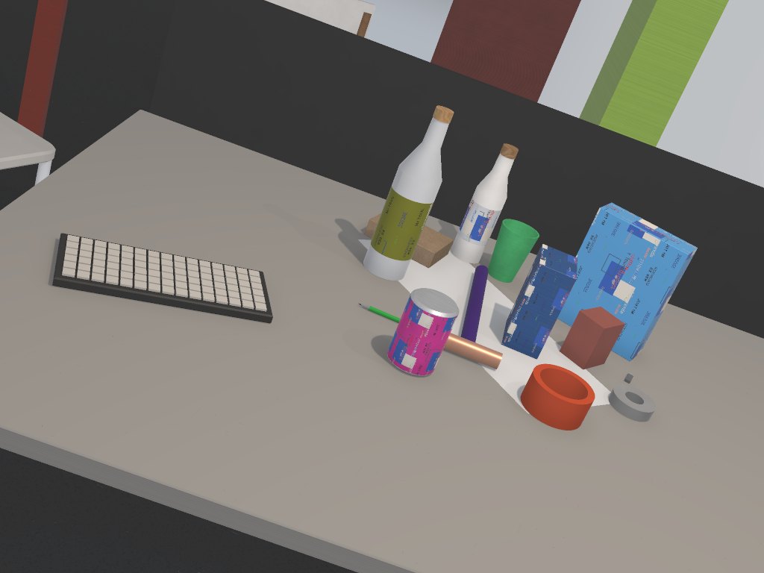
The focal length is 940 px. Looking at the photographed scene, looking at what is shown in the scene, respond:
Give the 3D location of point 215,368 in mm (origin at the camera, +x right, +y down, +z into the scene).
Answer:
(-214, 106, 1201)

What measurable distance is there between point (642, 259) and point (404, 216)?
16.27 inches

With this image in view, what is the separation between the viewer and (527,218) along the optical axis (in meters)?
2.028

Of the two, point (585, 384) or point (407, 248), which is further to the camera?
point (407, 248)

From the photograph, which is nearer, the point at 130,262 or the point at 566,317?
the point at 130,262

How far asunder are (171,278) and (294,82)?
30.14 inches

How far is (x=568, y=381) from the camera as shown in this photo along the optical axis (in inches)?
55.84

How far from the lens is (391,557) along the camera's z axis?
100.7 centimetres

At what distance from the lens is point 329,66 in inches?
76.26

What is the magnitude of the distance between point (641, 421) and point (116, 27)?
13.556ft

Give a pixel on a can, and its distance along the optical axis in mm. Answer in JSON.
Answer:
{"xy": [422, 331], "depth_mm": 1315}

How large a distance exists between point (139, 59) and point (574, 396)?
12.052 feet

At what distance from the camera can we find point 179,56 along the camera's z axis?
1963mm

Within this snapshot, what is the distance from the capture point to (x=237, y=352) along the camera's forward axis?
1.251m

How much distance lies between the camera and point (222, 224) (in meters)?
1.572

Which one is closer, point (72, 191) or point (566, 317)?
point (72, 191)

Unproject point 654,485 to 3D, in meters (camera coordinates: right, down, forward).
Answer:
(0.383, 0.279, 1.314)

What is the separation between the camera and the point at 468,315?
153.4cm

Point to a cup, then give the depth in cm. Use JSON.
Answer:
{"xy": [511, 249], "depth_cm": 172.1}
